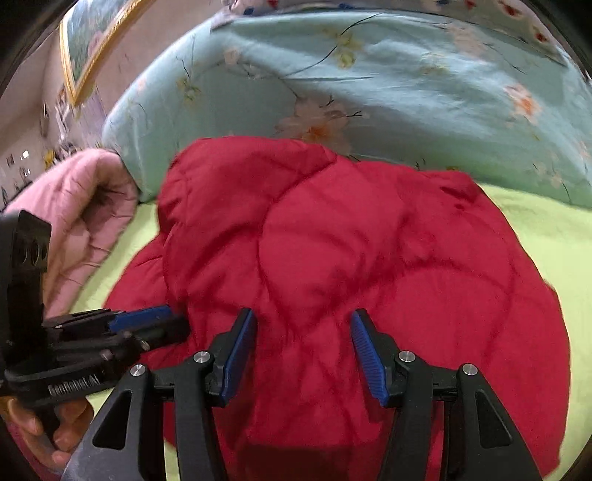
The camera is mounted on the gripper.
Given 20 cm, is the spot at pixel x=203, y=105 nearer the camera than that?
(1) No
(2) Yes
1
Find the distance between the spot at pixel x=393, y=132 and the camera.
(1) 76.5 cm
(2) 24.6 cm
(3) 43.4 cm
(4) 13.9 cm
2
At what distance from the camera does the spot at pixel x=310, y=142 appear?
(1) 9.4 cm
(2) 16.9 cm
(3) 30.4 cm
3
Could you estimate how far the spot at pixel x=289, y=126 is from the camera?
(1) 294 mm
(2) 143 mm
1
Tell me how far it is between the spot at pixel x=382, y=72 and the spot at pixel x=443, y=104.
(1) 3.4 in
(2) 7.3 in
1
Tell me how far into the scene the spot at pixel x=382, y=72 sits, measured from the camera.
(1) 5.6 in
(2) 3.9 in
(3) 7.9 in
3
